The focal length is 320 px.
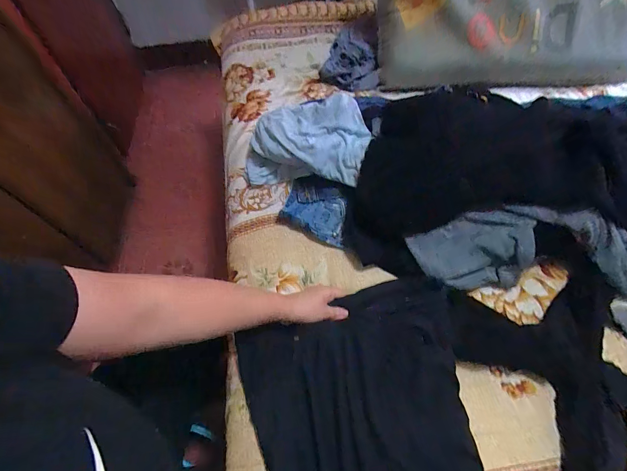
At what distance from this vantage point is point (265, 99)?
31.36 inches

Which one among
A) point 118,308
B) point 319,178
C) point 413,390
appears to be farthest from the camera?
point 319,178

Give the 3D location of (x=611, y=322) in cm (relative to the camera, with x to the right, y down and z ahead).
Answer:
(48.4, 14.2, 52.1)

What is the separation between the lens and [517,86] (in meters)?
0.815

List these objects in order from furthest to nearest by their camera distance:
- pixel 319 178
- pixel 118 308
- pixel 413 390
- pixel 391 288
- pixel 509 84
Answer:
pixel 509 84, pixel 319 178, pixel 391 288, pixel 413 390, pixel 118 308

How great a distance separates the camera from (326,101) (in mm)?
624

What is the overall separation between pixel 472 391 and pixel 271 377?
30.7 cm

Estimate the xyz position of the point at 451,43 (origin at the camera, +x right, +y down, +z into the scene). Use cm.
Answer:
(36.6, -50.6, 84.9)

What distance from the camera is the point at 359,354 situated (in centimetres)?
51.4

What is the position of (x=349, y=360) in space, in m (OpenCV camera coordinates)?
(0.058, 0.201, 0.515)

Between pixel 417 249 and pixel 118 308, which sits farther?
pixel 417 249

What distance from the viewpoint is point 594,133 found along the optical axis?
0.571m

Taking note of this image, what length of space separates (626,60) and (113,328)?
3.792ft

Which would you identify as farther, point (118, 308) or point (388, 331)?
point (388, 331)

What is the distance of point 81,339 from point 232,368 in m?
0.251

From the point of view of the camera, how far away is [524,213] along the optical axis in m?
0.524

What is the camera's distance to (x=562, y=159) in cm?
56.0

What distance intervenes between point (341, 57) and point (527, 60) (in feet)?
1.491

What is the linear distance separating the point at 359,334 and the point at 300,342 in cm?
9.5

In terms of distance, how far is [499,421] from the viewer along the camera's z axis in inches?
18.09

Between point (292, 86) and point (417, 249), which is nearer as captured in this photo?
point (417, 249)

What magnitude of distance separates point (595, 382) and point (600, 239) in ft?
0.711

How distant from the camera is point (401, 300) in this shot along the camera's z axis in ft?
1.744
